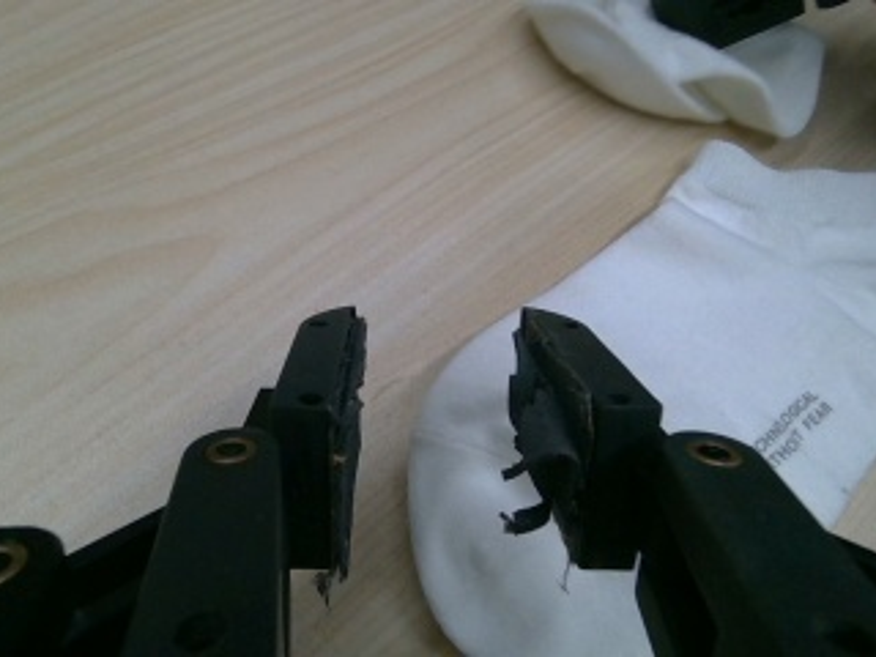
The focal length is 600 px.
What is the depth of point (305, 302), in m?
0.148
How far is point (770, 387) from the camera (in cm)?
15.0
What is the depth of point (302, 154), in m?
0.172
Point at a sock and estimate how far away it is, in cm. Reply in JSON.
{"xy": [748, 83], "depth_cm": 18.5}
